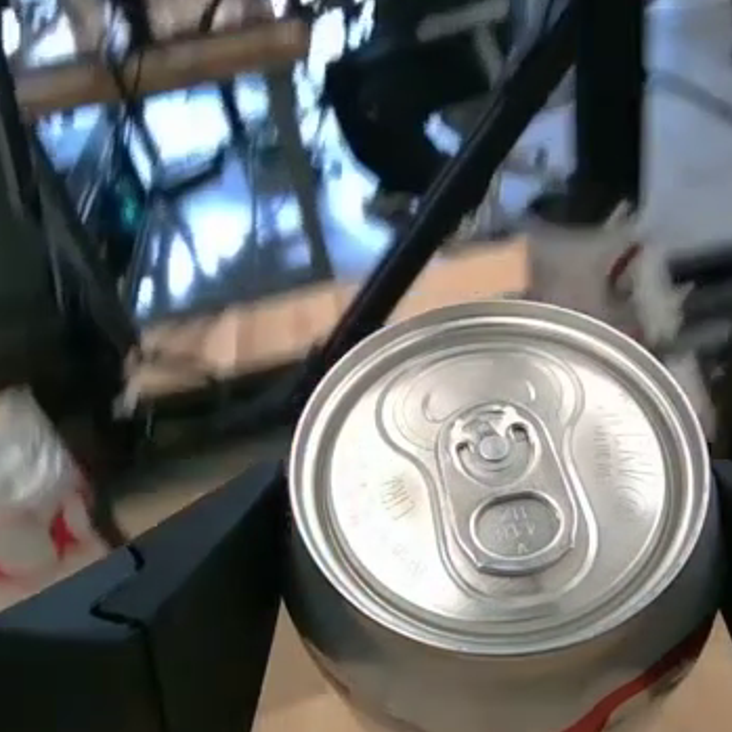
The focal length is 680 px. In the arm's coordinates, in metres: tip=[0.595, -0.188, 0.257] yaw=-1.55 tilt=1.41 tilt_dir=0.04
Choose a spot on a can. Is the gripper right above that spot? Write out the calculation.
Can: at (502, 493)
Spot straight below the gripper: (495, 493)
Offset right in the image ~ 0.001 m
Offset up in the image ~ -0.019 m
Image right, in the arm's axes = (cos(yaw), sin(yaw)) = (cos(-1.55), sin(-1.55)) = (0.021, -1.000)
Image up, in the arm's axes = (-sin(yaw), cos(yaw)) = (1.000, 0.021)
Move = offset right * image right + offset up * image up = 0.001 * (0.021, -1.000) + (-0.019) * (1.000, 0.021) = (-0.019, -0.001) m
New position = tip + move = (0.595, -0.188) + (-0.019, -0.001) = (0.576, -0.189) m
Length of the move = sqrt((-0.019)**2 + (-0.001)**2) = 0.019 m
Lined up (within 0.02 m)? 0.019 < 0.02, so yes
